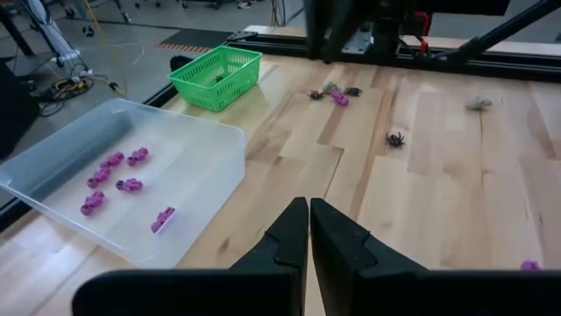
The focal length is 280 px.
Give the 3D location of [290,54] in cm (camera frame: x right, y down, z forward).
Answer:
(1.8, -24.5, 65.8)

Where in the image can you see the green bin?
[216, 76]

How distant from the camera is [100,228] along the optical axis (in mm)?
340

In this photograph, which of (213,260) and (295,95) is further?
(295,95)

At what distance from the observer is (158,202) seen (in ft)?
1.194

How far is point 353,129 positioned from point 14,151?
8.054ft

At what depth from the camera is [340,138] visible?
43.0 centimetres

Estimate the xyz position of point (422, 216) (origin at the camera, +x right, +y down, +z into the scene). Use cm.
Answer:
(15.7, 6.3, 31.8)

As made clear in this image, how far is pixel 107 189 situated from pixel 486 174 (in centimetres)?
49.9

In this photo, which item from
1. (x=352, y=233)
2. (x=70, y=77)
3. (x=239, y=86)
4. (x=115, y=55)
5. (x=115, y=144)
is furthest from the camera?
(x=115, y=55)

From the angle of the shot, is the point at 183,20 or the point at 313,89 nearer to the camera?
the point at 313,89

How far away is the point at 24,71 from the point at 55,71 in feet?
0.776

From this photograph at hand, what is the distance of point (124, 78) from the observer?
2594 millimetres

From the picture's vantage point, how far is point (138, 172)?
40.8cm

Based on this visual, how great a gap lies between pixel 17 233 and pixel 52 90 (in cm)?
280.7

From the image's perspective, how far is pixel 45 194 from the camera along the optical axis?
15.04 inches

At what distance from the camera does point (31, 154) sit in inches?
14.22

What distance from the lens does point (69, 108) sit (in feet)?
7.533
